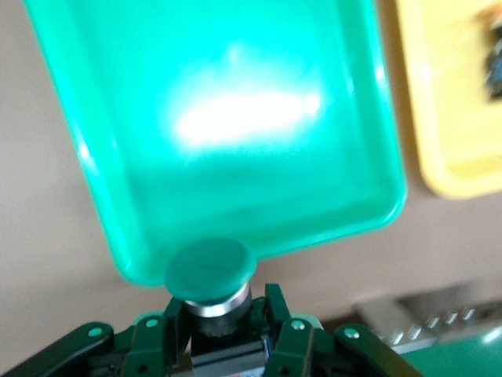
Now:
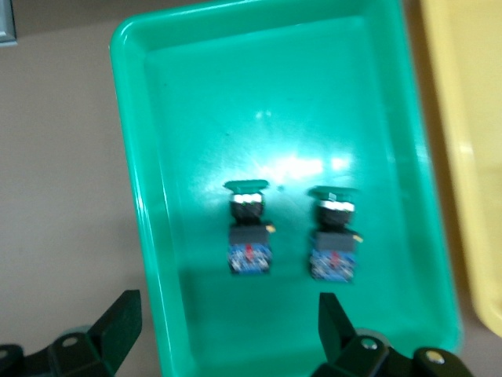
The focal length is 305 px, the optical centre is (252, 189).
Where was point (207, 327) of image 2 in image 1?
[157, 214]
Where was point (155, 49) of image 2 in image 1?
out of view
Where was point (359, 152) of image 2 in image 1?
[305, 14]
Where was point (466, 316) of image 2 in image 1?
[415, 184]
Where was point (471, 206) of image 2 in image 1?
[422, 61]
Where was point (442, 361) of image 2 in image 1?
on the gripper
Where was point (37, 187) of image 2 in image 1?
out of view
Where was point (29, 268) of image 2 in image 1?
out of view
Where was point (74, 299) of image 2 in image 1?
[12, 198]
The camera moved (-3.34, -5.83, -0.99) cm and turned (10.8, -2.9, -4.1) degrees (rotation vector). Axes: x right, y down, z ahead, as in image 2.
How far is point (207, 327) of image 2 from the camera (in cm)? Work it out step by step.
Match in image 1: (157, 214)
Lens distortion: small
Without the rotation = (157, 214) rotated by (-10.8, 2.9, 4.1) degrees = (167, 266)
Shift in y = 266 - 327 = -61 px
Pixels from centre = 266 - 189 = 77 px
Depth = (focal length · move down - pixels from centre · move ahead) / shift = (305 · (-5.83) - 77 · (-0.99)) / (-61) = (-1778.15 - (-76.23)) / (-61) = -1701.92 / (-61) = 27.9 cm
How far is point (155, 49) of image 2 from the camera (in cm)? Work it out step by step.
Match in image 1: out of view, so can't triangulate
Depth by eye ≈ 28.4 cm
